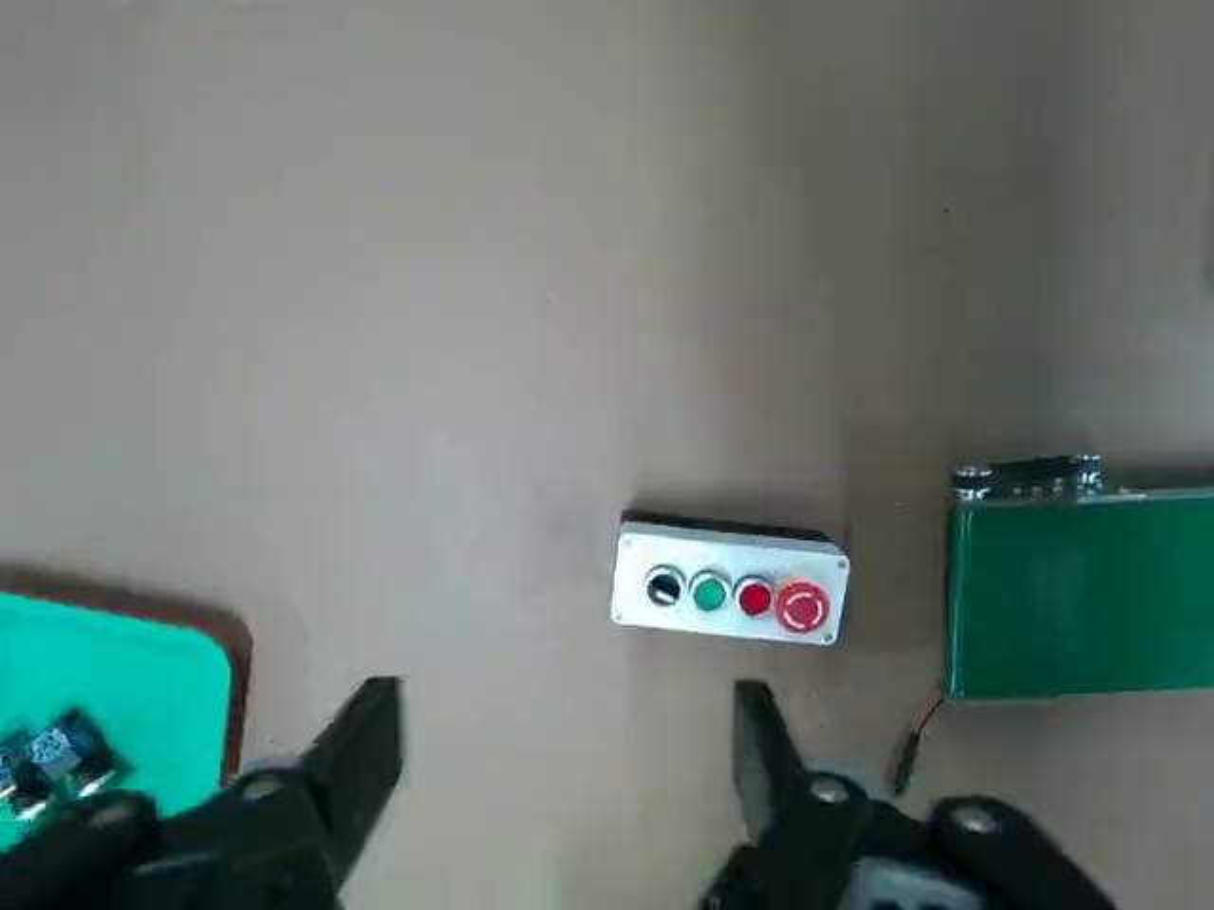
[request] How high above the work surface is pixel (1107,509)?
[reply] Its height is 6.1cm.
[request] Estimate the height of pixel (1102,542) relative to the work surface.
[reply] Its height is 6.1cm.
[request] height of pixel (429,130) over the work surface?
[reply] Its height is 0.0cm.
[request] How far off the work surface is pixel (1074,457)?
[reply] It's 2.7cm up.
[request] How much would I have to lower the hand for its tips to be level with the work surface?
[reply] The drop is 44.0cm.
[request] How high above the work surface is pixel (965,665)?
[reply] It's 6.2cm up.
